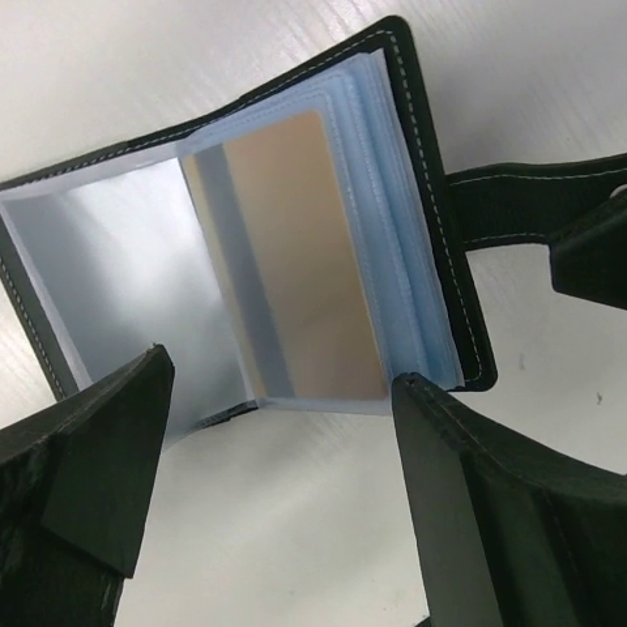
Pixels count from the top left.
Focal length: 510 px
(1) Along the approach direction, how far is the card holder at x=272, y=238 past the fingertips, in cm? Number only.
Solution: 3.6
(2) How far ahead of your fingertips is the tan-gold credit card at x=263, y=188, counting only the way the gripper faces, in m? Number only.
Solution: 0.044
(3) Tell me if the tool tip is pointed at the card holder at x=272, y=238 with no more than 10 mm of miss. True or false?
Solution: False
